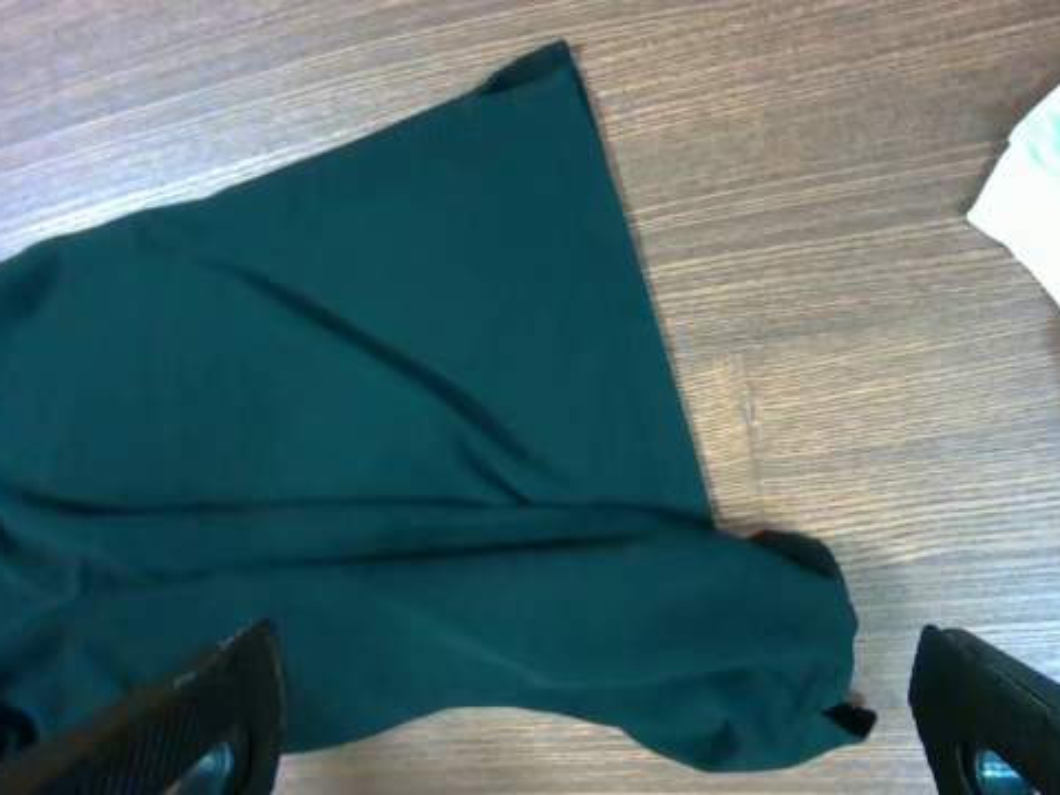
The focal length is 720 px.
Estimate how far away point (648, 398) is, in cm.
32.1
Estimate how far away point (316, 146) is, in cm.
34.7
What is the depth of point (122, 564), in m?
0.370
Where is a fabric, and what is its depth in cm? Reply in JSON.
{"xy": [301, 407], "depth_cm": 35.1}
